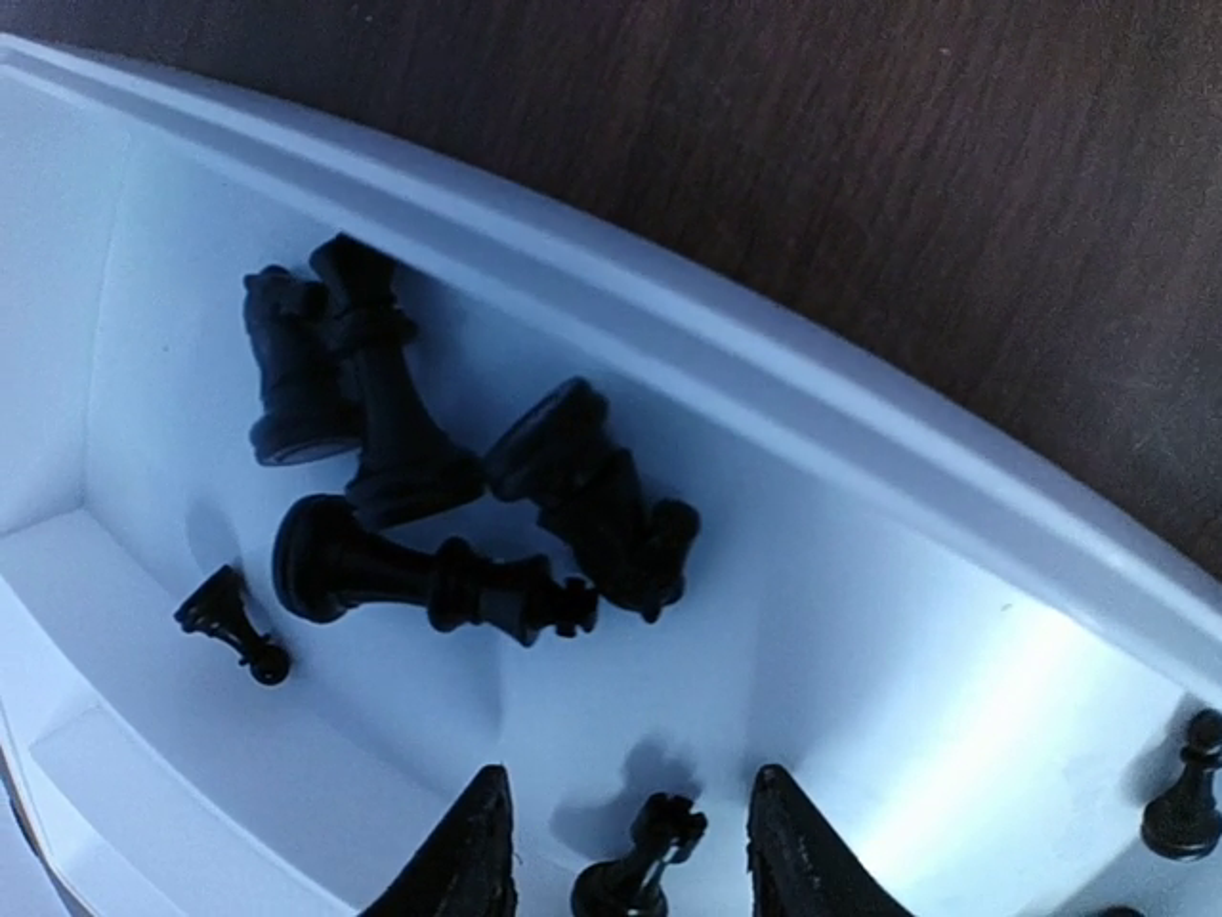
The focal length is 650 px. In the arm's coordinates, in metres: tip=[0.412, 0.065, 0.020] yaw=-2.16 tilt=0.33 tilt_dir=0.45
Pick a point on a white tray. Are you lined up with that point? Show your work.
White tray: pixel (867, 639)
Spot straight below the gripper: (640, 777)
Error right in the image ≈ 0.032 m
Error up in the image ≈ 0.030 m
Image right, in the arm's axes = (cos(yaw), sin(yaw)) = (cos(-2.16), sin(-2.16)) = (-0.556, -0.831)
Image up, in the arm's axes = (-sin(yaw), cos(yaw)) = (0.831, -0.556)
Move = error right * image right + error up * image up = 0.032 * (-0.556, -0.831) + 0.030 * (0.831, -0.556) = (0.007, -0.043) m
New position = tip + move = (0.412, 0.065) + (0.007, -0.043) = (0.419, 0.022) m
Length of the move = sqrt(0.007^2 + (-0.043)^2) = 0.044 m
Lined up (within 0.02 m)? 0.044 >= 0.02, so no
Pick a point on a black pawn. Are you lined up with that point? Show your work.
Black pawn: pixel (621, 887)
Spot straight below the gripper: (640, 777)
Error right in the image ≈ -0.001 m
Error up in the image ≈ -0.020 m
Image right, in the arm's axes = (cos(yaw), sin(yaw)) = (cos(-2.16), sin(-2.16)) = (-0.556, -0.831)
Image up, in the arm's axes = (-sin(yaw), cos(yaw)) = (0.831, -0.556)
Move = error right * image right + error up * image up = -0.001 * (-0.556, -0.831) + (-0.020) * (0.831, -0.556) = (-0.016, 0.012) m
New position = tip + move = (0.412, 0.065) + (-0.016, 0.012) = (0.396, 0.077) m
Length of the move = sqrt((-0.016)^2 + 0.012^2) = 0.02000 m
Lined up (within 0.02 m)? 0.02000 >= 0.02, so no
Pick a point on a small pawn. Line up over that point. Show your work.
Small pawn: pixel (214, 612)
Spot straight below the gripper: (640, 777)
Error right in the image ≈ -0.078 m
Error up in the image ≈ 0.023 m
Image right, in the arm's axes = (cos(yaw), sin(yaw)) = (cos(-2.16), sin(-2.16)) = (-0.556, -0.831)
Image up, in the arm's axes = (-sin(yaw), cos(yaw)) = (0.831, -0.556)
Move = error right * image right + error up * image up = -0.078 * (-0.556, -0.831) + 0.023 * (0.831, -0.556) = (0.062, 0.052) m
New position = tip + move = (0.412, 0.065) + (0.062, 0.052) = (0.474, 0.117) m
Length of the move = sqrt(0.062^2 + 0.052^2) = 0.081 m
Lined up already (within 0.02 m)? 0.081 >= 0.02, so no
